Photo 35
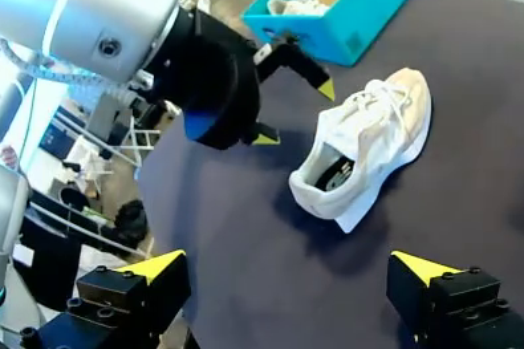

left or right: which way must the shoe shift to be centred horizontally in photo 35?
Left

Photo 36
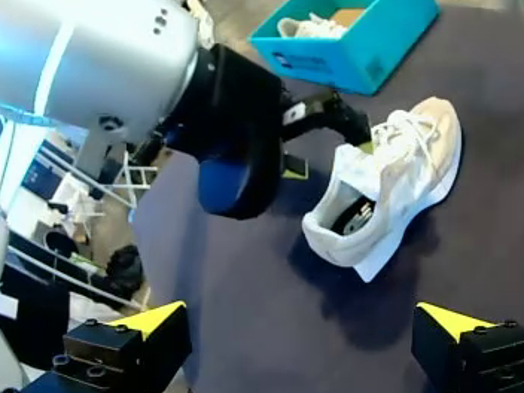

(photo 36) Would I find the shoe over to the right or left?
Right

